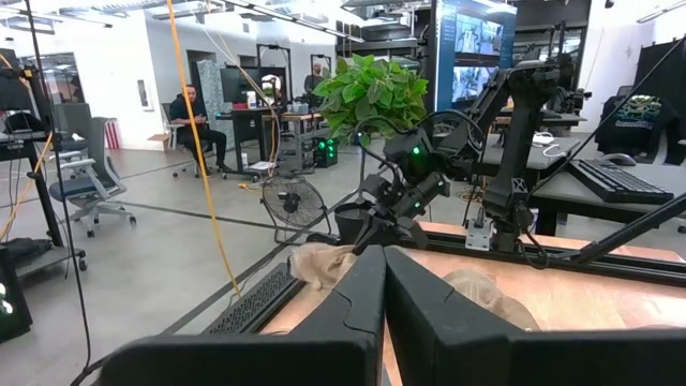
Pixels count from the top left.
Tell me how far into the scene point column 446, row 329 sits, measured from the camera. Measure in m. The depth is 0.058 meters.
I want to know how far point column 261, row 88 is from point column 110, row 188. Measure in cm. Roughly 258.1 centimeters in a straight line.
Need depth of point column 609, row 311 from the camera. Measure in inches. It's 22.9 inches away.
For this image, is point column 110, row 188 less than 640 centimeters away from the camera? yes
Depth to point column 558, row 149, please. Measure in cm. Point column 558, row 149 sits about 119.4 centimeters away.
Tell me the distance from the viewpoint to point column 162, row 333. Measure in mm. It's roughly 1887 millimeters from the lens.
